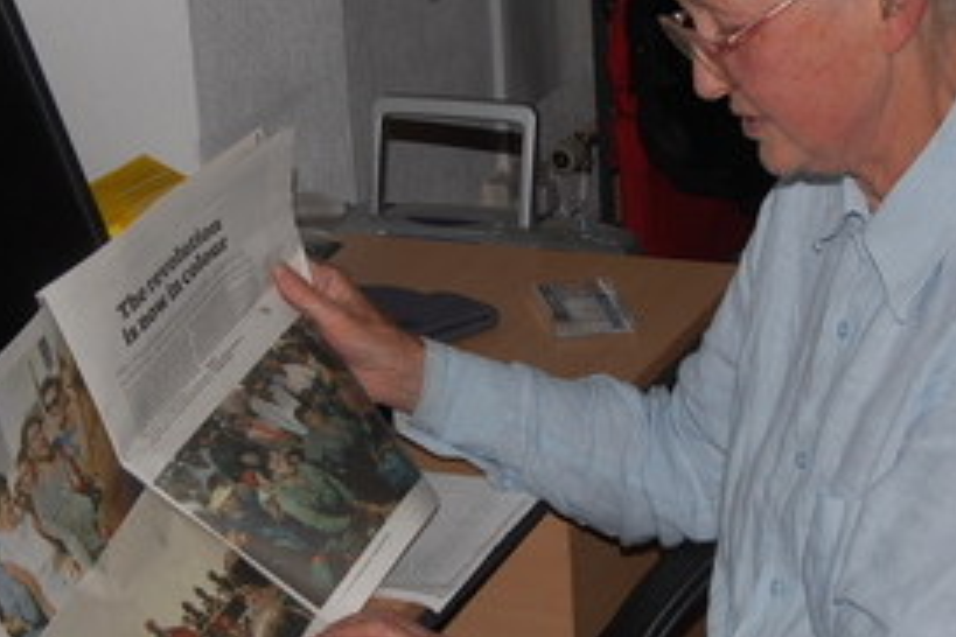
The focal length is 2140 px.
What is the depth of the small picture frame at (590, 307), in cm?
191.2
